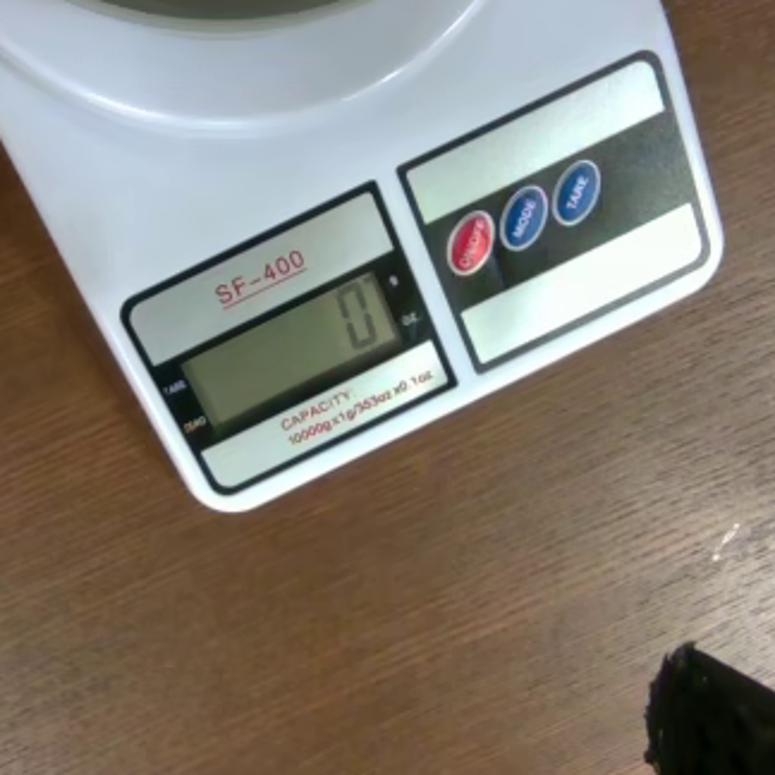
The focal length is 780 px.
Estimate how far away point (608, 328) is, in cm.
20.0
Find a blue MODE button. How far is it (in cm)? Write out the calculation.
Position in the image: (577, 190)
Edge pixels: (576, 163), (576, 223)
Apparent size = 223 − 163 = 60 px
Physical size ≈ 1.4 cm
Distance = focal length × physical size ÷ apparent size = 780 × 1.4 ÷ 60 = 18.2 cm
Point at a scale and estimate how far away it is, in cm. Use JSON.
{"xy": [364, 173], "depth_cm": 18.2}
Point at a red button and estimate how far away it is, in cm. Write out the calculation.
Position in the image: (472, 242)
Edge pixels: (471, 214), (471, 273)
Apparent size = 273 − 214 = 59 px
Physical size ≈ 1.4 cm
Distance = focal length × physical size ÷ apparent size = 780 × 1.4 ÷ 59 = 18.5 cm
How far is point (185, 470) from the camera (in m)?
0.20
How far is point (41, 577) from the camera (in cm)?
21.4
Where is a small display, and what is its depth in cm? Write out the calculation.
Position in the image: (333, 333)
Edge pixels: (199, 397), (389, 307)
Apparent size = √((389 − 199)² + (397 − 307)²) = 210 px
Physical size ≈ 5.2 cm
Distance = focal length × physical size ÷ apparent size = 780 × 5.2 ÷ 210 = 19.3 cm
